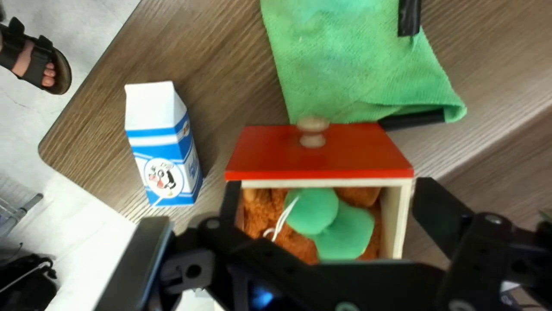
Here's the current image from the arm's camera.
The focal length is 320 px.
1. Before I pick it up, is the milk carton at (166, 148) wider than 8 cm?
No.
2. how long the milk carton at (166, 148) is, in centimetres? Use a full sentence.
In the real world, the longest dimension of the milk carton at (166, 148) is about 10.4 cm.
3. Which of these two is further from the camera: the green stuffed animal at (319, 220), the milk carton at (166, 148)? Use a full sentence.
Between the green stuffed animal at (319, 220) and the milk carton at (166, 148), the object deeper in the scene is the milk carton.
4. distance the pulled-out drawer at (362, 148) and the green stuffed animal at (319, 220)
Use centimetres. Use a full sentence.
The distance from the pulled-out drawer at (362, 148) to the green stuffed animal at (319, 220) is 5.7 cm.
